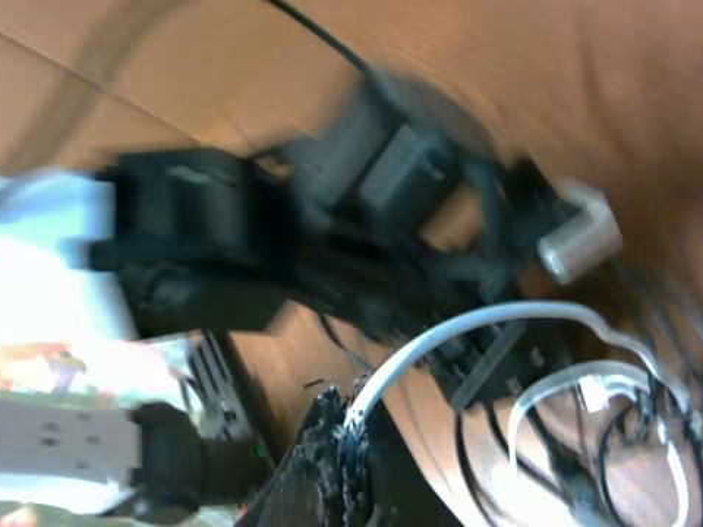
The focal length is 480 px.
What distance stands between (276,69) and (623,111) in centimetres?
51.1

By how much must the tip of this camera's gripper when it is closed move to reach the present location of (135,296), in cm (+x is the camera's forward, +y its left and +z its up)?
(7.8, 7.7, 2.2)

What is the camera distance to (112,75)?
713 mm

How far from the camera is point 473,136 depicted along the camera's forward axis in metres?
0.201

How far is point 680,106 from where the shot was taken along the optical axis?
1.038 feet

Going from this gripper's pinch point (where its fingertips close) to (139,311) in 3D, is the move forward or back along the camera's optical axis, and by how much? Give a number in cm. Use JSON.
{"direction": "forward", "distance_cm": 8.2}

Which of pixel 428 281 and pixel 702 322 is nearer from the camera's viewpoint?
pixel 428 281

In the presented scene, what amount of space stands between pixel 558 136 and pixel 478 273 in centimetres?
18.7

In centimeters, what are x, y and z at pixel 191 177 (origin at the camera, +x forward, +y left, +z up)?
(19.9, 6.8, 3.6)

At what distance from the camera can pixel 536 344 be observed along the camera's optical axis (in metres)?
0.257

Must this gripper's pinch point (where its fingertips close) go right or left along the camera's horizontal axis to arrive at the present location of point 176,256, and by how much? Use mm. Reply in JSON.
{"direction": "left", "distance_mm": 61}

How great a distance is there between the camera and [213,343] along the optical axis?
574mm

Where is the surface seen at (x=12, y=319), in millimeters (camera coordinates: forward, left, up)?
(167, 123, -21)

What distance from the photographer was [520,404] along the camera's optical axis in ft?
1.084

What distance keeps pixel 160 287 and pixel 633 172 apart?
309 millimetres

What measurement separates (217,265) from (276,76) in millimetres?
591

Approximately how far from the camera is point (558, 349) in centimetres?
27.3

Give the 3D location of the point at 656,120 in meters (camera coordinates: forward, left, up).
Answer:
(0.323, -0.205, 0.096)

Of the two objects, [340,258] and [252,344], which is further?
[252,344]

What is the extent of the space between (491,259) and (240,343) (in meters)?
0.402

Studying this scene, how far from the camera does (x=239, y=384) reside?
524mm

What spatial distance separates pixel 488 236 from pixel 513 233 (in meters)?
0.015

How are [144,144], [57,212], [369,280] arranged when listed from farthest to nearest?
1. [144,144]
2. [369,280]
3. [57,212]

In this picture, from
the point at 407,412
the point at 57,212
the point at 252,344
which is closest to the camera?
the point at 57,212

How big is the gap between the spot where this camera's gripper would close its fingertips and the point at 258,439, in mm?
403

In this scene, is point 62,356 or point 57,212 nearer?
point 57,212

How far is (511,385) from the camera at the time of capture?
27.0cm
